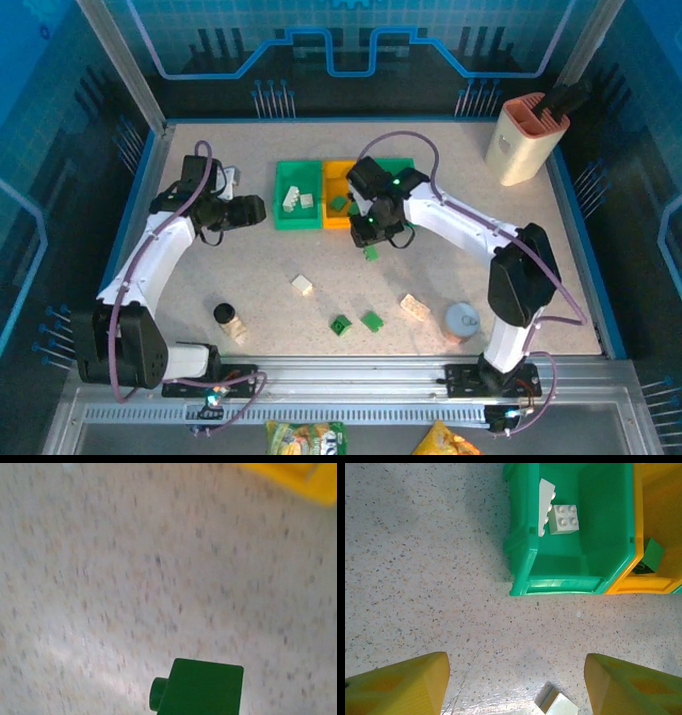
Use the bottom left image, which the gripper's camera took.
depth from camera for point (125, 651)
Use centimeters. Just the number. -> 21.3
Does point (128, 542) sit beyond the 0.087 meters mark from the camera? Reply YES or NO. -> YES
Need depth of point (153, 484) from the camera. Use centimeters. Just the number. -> 19.6
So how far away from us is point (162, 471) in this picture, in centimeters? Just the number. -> 19.4
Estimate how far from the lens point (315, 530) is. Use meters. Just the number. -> 0.183
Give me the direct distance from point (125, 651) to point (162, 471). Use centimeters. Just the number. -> 10.2
